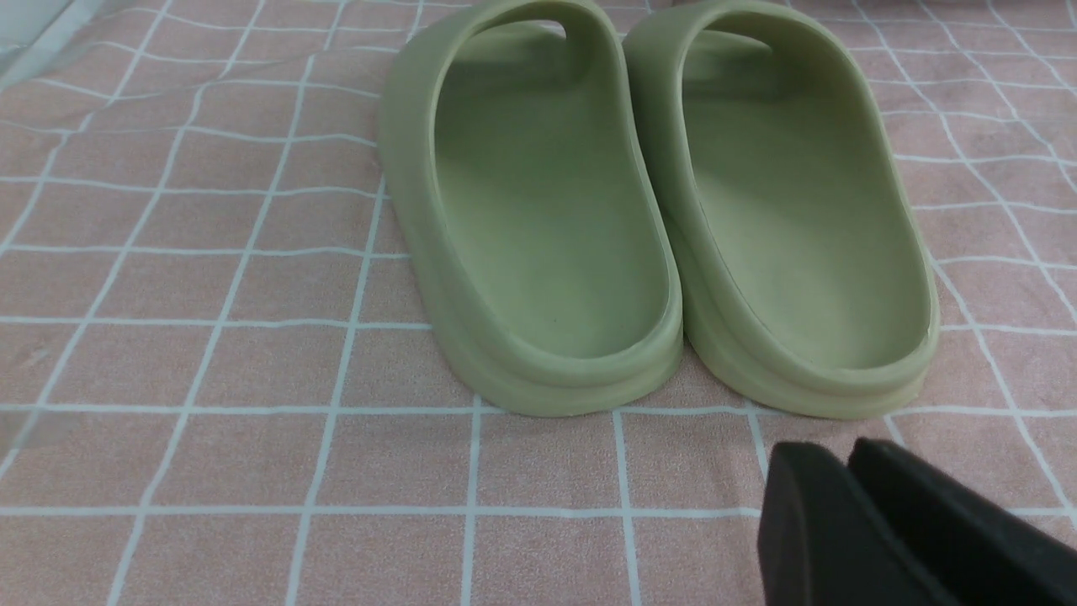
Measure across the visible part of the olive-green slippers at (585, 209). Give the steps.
Actual size: about 19.5 cm
Endpoints: (396, 209), (909, 209)
Size in the image = 909 - 396 = 513 px
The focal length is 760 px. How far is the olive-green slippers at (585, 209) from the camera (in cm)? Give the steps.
Distance from the camera = focal length * actual size / size in the image = 760 * 19.5 / 513 = 28.9 cm
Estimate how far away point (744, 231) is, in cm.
30.9
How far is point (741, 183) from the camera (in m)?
0.332
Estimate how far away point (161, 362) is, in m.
0.269
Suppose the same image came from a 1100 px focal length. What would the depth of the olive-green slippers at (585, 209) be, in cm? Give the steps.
Distance from the camera = focal length * actual size / size in the image = 1100 * 19.5 / 513 = 41.8 cm
